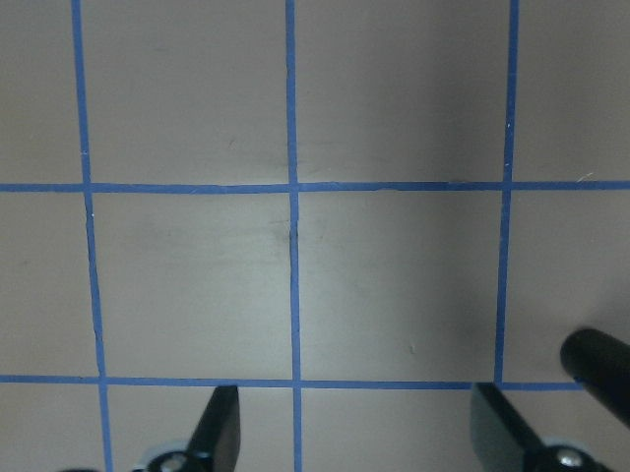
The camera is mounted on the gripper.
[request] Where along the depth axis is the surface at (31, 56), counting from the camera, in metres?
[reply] It's roughly 0.515 m from the lens.
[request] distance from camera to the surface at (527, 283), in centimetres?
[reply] Roughly 52.7 cm.
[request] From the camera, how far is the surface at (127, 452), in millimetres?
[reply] I'd say 576 mm.
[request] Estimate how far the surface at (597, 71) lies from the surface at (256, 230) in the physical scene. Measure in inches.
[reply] Best guess: 16.4 in.
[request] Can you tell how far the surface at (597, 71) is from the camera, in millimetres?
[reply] About 493 mm.
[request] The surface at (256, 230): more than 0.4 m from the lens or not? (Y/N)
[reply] Y
